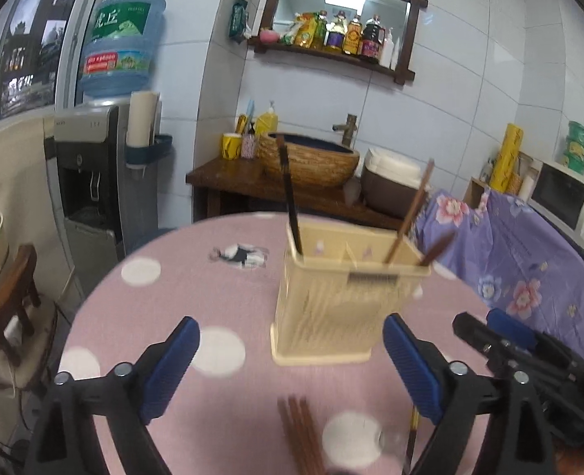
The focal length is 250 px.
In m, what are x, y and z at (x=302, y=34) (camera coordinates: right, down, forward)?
(0.046, -0.890, 0.830)

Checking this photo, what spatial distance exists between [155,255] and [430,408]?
0.45 metres

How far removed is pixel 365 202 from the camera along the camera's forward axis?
2.694ft

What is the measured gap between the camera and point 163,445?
154 mm

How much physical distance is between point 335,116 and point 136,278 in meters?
1.08

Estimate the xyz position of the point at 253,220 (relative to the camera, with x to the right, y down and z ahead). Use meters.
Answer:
(-0.089, -0.039, 0.576)

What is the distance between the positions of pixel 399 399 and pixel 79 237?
3.524ft

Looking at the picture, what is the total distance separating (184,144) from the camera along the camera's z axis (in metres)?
0.82

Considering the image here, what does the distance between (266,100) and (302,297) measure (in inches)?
44.13

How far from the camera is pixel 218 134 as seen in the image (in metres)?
0.99

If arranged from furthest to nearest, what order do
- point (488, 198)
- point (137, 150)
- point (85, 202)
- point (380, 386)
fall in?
point (488, 198), point (85, 202), point (137, 150), point (380, 386)

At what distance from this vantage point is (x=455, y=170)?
1109mm

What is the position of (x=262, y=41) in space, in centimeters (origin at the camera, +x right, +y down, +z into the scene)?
(-12.8, -87.3, 86.0)

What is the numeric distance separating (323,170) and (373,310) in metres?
0.63

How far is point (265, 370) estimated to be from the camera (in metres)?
0.27

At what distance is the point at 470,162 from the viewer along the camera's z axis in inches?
42.22

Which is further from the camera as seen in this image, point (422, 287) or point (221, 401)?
point (422, 287)

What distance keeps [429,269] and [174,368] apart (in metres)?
0.24

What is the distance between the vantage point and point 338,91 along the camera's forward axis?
1021mm

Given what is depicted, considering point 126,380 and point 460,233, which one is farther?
point 460,233

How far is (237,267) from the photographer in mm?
421

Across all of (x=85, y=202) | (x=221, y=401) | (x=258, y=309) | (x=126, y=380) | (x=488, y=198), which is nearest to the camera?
(x=126, y=380)

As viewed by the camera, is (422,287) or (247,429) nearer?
(247,429)
